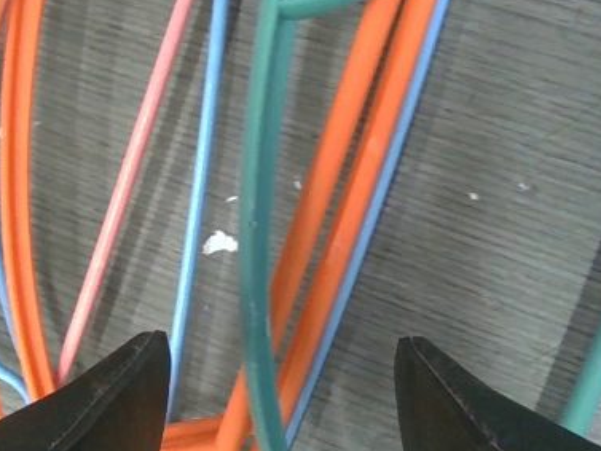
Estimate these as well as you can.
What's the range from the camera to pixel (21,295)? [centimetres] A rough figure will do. 18 centimetres.
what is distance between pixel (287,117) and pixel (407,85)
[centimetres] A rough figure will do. 3 centimetres.
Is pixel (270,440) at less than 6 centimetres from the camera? No.
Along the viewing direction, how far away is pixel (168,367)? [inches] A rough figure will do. 6 inches.
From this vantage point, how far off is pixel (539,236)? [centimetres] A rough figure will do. 17 centimetres.
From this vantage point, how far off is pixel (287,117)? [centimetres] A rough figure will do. 18 centimetres.
